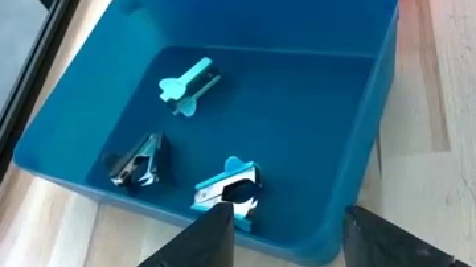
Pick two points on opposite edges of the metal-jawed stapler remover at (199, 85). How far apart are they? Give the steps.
True span ≈ 5.3 cm
Opposite edges: (166, 103), (219, 75)
Span in pixels = √((219 − 166)² + (103 − 75)²) = 60 px
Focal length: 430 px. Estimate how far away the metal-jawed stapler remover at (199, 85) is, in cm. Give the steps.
Distance = focal length × true span / span in pixels = 430 × 5.3 / 60 = 38.0 cm
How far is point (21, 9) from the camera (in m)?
2.56
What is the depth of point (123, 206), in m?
0.33
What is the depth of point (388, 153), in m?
0.29
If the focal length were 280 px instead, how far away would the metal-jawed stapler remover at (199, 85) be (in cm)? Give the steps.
Distance = focal length × true span / span in pixels = 280 × 5.3 / 60 = 24.7 cm
